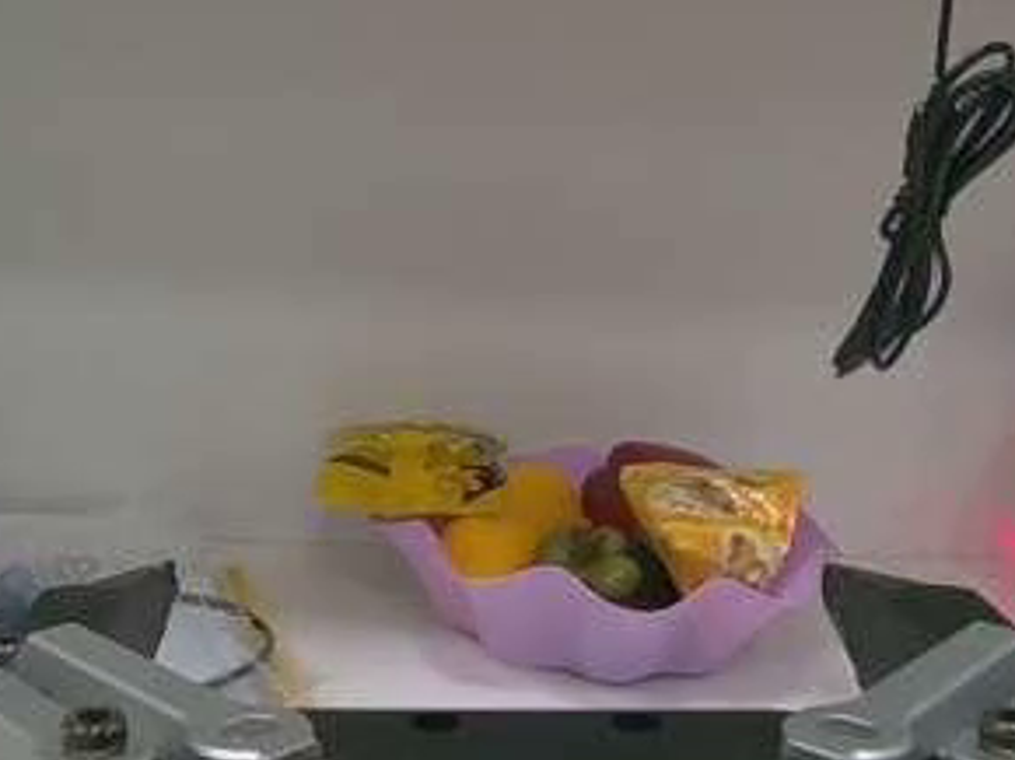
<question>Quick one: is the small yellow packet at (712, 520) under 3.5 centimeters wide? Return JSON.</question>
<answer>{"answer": false}</answer>
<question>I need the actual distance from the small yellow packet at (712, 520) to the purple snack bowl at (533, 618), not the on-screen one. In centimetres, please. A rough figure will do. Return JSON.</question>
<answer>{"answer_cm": 9}</answer>
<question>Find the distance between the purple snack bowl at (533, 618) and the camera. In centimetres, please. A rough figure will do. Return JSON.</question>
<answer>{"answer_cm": 58}</answer>
